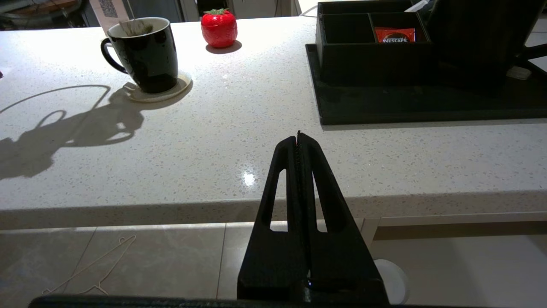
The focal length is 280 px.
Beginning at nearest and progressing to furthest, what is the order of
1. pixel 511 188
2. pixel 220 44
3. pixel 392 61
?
1. pixel 511 188
2. pixel 392 61
3. pixel 220 44

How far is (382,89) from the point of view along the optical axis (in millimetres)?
412

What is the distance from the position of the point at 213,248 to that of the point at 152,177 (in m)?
0.920

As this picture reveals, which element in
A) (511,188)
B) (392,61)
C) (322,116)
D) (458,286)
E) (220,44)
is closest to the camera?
(511,188)

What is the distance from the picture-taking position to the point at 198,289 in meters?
1.031

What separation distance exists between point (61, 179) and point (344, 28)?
0.451m

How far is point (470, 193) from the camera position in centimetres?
26.8

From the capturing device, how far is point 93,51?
59.8 centimetres

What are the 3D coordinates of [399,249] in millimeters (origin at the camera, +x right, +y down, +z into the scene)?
(501, 382, 1097)

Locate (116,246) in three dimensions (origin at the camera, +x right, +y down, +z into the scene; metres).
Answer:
(-0.686, 0.395, 1.173)

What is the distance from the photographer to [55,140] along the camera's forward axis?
367 mm

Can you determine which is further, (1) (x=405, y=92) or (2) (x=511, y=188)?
(1) (x=405, y=92)

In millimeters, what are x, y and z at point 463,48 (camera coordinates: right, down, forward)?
(269, -152, 388)

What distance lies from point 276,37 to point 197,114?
31.0 cm

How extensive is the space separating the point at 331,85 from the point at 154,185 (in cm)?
28.9

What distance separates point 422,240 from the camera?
111.6 centimetres

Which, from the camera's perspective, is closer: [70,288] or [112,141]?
[112,141]

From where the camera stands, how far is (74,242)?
1.194 m

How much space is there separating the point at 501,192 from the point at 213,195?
28.8 cm

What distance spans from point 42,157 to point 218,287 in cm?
85.5

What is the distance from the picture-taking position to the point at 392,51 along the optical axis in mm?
398

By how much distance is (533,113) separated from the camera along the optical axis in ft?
1.129
